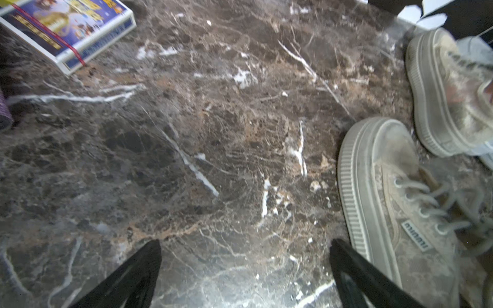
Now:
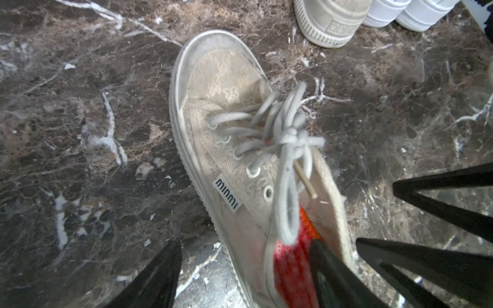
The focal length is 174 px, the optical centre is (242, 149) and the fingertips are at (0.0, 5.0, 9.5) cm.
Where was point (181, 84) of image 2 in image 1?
[378, 148]
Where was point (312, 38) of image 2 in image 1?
[425, 143]
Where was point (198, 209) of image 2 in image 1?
[342, 231]
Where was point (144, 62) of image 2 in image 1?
[324, 111]
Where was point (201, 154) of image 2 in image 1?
[387, 199]
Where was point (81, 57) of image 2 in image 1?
[291, 91]
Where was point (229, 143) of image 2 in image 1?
[414, 202]
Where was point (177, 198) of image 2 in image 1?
[331, 217]
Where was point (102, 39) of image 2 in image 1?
[304, 84]
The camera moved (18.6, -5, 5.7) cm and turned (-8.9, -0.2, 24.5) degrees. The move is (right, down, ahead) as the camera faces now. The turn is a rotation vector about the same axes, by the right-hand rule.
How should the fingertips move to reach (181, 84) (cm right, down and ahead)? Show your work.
In image 1: (378, 148)
Lens distortion: small
Corrected for the turn = (378, 148) rotated by (8.9, 0.2, -24.5) degrees = (365, 62)
Disparity in x = 365 - 181 = 184 px
Pixels from centre = 365 - 242 = 123 px
Depth = (focal length * move right - pixels from centre * move ahead) / disparity = (174 * 18.6 - 123 * 5.7) / 184 = (3236.4 - 701.1) / 184 = 2535.3 / 184 = 13.8 cm
Right of the camera ≈ -4.9 cm
Down from the camera ≈ -4.8 cm
From the fingertips = (right, down, depth) - fingertips = (-4.9, -4.8, 13.8) - (0.0, 5.0, 9.5) = (-4.9, -9.8, 4.3) cm
If I closed now, would that point be between the fingertips? no
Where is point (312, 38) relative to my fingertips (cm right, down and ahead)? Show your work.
In image 1: (425, 143)
Lens distortion: small
Corrected for the turn = (425, 143) rotated by (8.9, 0.2, -24.5) degrees = (410, 36)
Disparity in x = 410 - 312 = 98 px
Pixels from centre = 410 - 242 = 168 px
Depth = (focal length * move right - pixels from centre * move ahead) / disparity = (174 * 18.6 - 168 * 5.7) / 98 = (3236.4 - 957.6) / 98 = 2278.8 / 98 = 23.3 cm
Right of the camera ≈ 9.4 cm
Down from the camera ≈ -13.9 cm
From the fingertips = (right, down, depth) - fingertips = (9.4, -13.9, 23.3) - (0.0, 5.0, 9.5) = (9.4, -18.9, 13.8) cm
If I closed now, would that point be between the fingertips? no
